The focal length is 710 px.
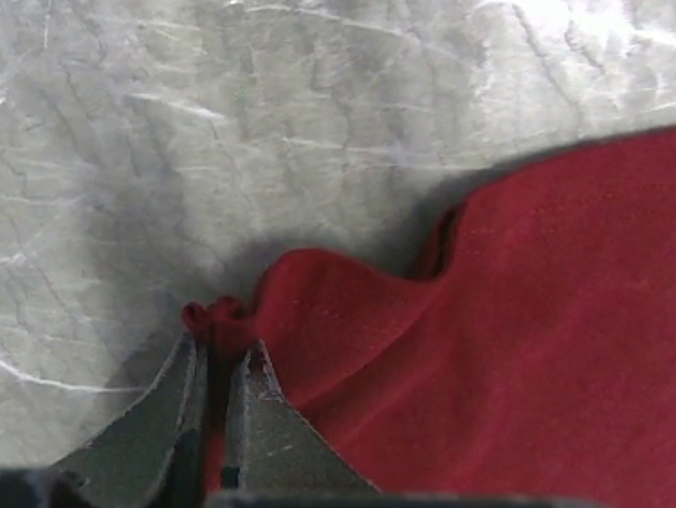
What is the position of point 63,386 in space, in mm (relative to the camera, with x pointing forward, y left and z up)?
(158, 64, -31)

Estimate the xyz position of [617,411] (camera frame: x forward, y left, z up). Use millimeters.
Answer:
(214, -81, -46)

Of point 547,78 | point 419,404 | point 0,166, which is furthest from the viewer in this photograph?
point 419,404

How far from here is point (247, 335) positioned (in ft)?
0.47

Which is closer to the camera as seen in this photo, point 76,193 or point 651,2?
point 76,193

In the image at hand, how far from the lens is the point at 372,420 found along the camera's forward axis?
18.3cm

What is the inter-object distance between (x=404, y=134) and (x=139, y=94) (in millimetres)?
58

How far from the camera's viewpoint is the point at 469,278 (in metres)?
0.18

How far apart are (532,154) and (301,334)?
6.8 centimetres

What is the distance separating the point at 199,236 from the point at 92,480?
3.37 inches

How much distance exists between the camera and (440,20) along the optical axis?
150 mm

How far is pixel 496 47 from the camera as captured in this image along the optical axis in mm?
156

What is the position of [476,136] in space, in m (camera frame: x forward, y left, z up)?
(0.164, -0.031, 0.026)

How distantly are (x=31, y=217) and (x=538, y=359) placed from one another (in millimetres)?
133

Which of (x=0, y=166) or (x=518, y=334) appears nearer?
(x=0, y=166)

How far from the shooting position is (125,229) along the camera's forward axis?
147 millimetres

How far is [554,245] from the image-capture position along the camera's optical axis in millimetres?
181

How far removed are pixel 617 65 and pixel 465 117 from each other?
3.7 centimetres

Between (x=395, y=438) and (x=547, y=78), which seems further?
(x=395, y=438)

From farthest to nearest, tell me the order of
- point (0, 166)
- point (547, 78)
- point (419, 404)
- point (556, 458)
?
point (556, 458) → point (419, 404) → point (547, 78) → point (0, 166)

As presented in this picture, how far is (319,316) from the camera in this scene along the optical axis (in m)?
0.16

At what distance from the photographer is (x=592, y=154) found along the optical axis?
0.570ft
